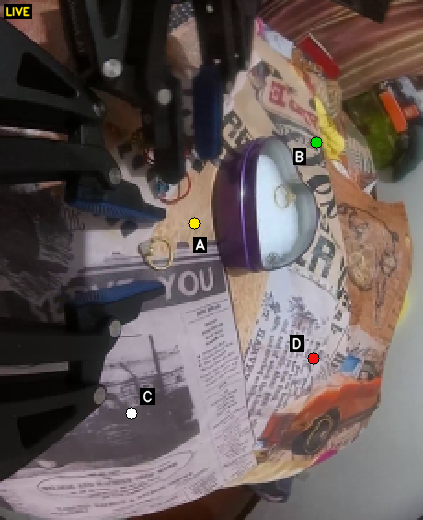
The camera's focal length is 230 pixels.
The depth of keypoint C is 4.4 in.
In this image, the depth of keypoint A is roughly 5.8 in.
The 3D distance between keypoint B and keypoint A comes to 8.8 in.
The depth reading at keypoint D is 8.8 in.
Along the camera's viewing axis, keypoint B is 9.8 in out.
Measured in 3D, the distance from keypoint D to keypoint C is 7.9 in.
